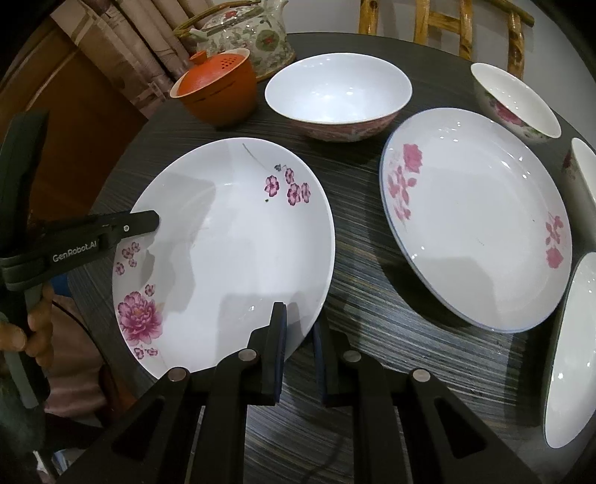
The point at x=329, y=217 appears at a camera distance of 0.116 m.
Measured in 3D, the distance from the point at x=271, y=423 to the point at x=411, y=303 is 0.118 m.
Along the viewing axis, the point at x=176, y=333 lies beyond the point at x=271, y=423 by 0.027 m.
The distance between the lens and the point at x=410, y=205 is 0.134 m.
The vector from the point at x=314, y=215 to the point at x=413, y=165 has a length of 0.082 m.
